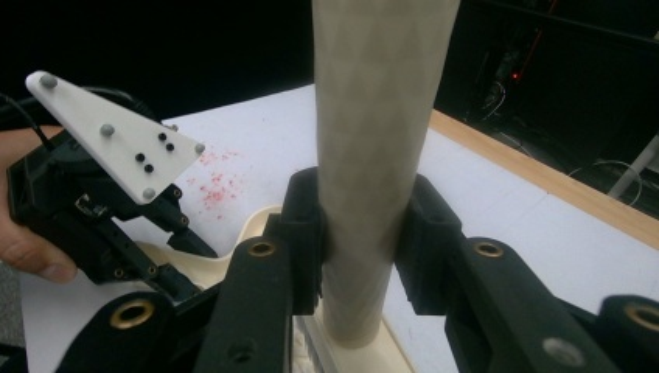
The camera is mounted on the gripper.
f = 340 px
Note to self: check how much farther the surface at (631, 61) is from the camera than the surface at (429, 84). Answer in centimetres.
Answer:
About 121.9 centimetres.
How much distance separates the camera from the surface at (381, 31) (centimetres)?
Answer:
About 5.5 centimetres.
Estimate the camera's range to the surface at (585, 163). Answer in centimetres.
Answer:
About 152.3 centimetres.
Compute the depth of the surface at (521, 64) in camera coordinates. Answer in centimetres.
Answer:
About 173.3 centimetres.
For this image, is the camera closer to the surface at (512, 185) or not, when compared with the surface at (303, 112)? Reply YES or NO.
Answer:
YES.
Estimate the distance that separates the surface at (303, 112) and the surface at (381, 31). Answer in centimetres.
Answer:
About 47.3 centimetres.
